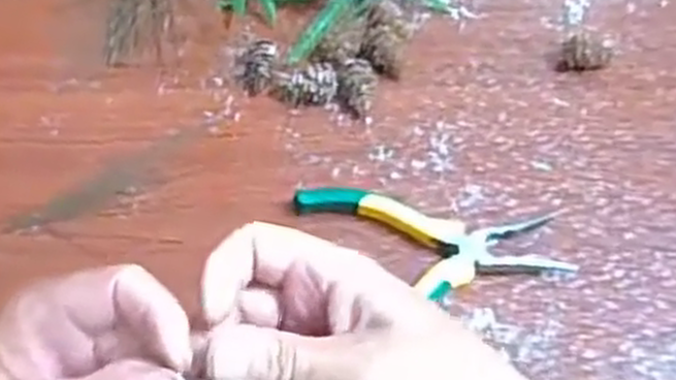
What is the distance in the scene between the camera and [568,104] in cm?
54.4

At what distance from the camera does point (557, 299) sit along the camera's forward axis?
1.550 feet

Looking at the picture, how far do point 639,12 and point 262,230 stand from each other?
0.367m

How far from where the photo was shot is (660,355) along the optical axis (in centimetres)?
45.7

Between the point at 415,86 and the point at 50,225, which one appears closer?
the point at 50,225

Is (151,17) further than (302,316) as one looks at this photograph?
Yes

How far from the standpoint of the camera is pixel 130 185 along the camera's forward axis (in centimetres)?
50.2

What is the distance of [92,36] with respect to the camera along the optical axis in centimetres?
55.9

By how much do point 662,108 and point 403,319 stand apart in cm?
30.0

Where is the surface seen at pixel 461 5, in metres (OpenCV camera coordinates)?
(0.089, -0.133, 0.584)

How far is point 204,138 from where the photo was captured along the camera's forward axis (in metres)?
0.520

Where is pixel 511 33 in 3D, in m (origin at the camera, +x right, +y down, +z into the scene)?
(0.122, -0.110, 0.575)

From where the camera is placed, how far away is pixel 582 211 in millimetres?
503

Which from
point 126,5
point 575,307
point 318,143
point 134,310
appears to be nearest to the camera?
point 134,310

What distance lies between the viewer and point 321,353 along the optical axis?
1.035 feet

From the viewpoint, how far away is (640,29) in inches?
22.54

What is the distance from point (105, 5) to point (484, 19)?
26.9cm

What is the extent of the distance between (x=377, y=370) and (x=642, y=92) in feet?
1.068

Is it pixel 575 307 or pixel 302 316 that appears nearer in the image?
pixel 302 316

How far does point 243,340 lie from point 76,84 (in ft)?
0.958

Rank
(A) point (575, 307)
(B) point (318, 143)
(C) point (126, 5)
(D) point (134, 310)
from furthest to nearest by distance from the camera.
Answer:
(C) point (126, 5) → (B) point (318, 143) → (A) point (575, 307) → (D) point (134, 310)

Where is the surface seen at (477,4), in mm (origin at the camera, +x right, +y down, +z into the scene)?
(100, -134, 585)
